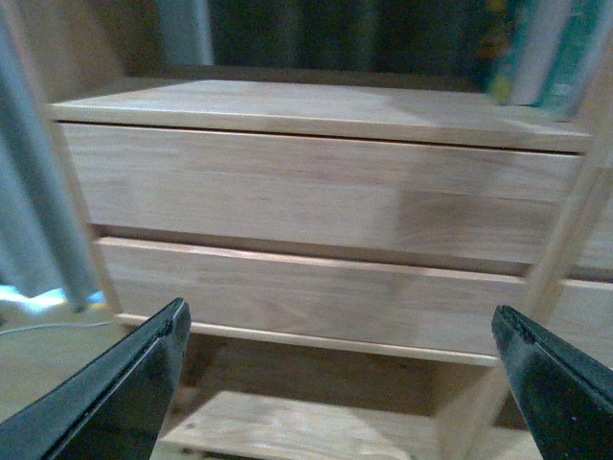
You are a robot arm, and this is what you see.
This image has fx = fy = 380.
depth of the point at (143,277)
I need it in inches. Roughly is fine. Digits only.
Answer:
21
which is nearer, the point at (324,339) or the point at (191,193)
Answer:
point at (191,193)
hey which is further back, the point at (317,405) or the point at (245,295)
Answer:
point at (317,405)
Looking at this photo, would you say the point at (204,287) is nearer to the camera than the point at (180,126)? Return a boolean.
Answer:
false
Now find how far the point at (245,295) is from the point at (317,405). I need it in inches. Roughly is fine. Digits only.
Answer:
15
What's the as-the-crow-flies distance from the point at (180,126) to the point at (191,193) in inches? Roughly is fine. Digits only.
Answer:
3
